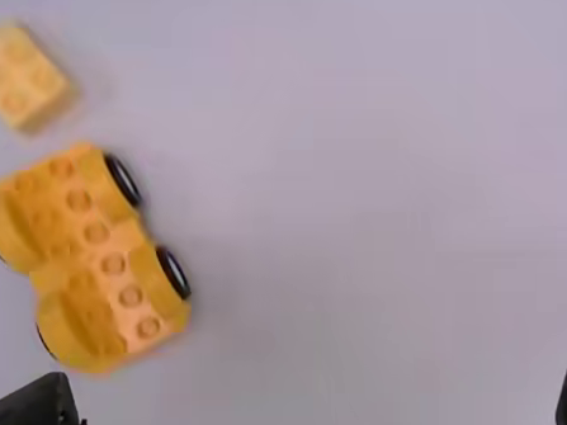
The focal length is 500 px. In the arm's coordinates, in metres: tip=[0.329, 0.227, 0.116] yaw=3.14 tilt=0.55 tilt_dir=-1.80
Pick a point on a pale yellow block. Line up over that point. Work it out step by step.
Pale yellow block: pixel (6, 67)
Going straight down, the gripper lands at: (277, 314)
Gap right in the picture ≈ -0.119 m
Gap up in the picture ≈ 0.112 m
Picture right, in the arm's axes = (cos(yaw), sin(yaw)) = (cos(3.14), sin(3.14)) = (-1.000, 0.002)
Picture up, in the arm's axes = (-sin(yaw), cos(yaw)) = (-0.002, -1.000)
Move = gap right × picture right + gap up × picture up = -0.119 × (-1.000, 0.002) + 0.112 × (-0.002, -1.000) = (0.119, -0.112) m
New position = tip + move = (0.329, 0.227) + (0.119, -0.112) = (0.448, 0.115) m
Distance to move = √(0.119² + (-0.112)²) = 0.163 m
Lined up already (within 0.02 m)? 0.163 ≥ 0.02, so no
